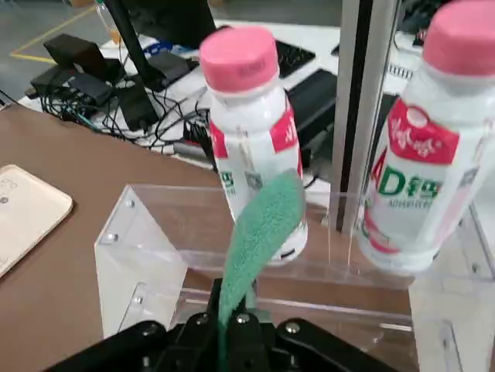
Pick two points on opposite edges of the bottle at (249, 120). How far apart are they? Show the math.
True size ≈ 5.0 cm
Opposite edges: (210, 128), (292, 112)
Size in pixels = √((292 - 210)² + (128 - 112)²) = 84 px
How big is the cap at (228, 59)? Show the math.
True size ≈ 3.8 cm
Opposite edges: (200, 64), (276, 53)
Size in pixels = √((276 - 200)² + (64 - 53)²) = 77 px
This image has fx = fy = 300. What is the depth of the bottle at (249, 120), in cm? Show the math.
Distance from the camera = focal length · true size / size in pixels = 300 · 5.0 / 84 = 17.9 cm
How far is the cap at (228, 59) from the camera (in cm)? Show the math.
Distance from the camera = focal length · true size / size in pixels = 300 · 3.8 / 77 = 14.8 cm
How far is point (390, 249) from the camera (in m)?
0.23
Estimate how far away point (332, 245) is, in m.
0.48
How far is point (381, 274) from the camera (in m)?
0.26
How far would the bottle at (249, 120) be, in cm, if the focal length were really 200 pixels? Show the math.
Distance from the camera = focal length · true size / size in pixels = 200 · 5.0 / 84 = 11.9 cm
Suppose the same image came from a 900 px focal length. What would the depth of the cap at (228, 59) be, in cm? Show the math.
Distance from the camera = focal length · true size / size in pixels = 900 · 3.8 / 77 = 44.4 cm
